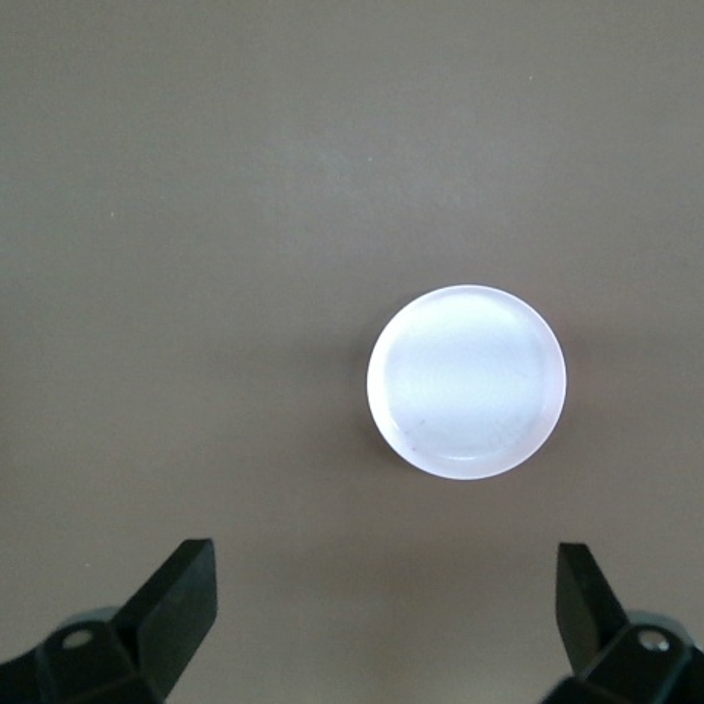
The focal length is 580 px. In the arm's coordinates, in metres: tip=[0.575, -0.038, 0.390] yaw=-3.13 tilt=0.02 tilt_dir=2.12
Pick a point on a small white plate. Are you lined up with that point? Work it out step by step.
Small white plate: at (465, 373)
Going straight down, the gripper lands at: (411, 354)
Offset right in the image ~ 0.051 m
Offset up in the image ~ -0.020 m
Image right, in the arm's axes = (cos(yaw), sin(yaw)) = (cos(-3.13), sin(-3.13)) = (-1.000, -0.012)
Image up, in the arm's axes = (-sin(yaw), cos(yaw)) = (0.012, -1.000)
Move = offset right * image right + offset up * image up = 0.051 * (-1.000, -0.012) + (-0.020) * (0.012, -1.000) = (-0.051, 0.019) m
New position = tip + move = (0.575, -0.038) + (-0.051, 0.019) = (0.524, -0.019) m
Distance to move = sqrt((-0.051)**2 + 0.019**2) = 0.054 m
Lined up (within 0.02 m)? 0.054 >= 0.02, so no
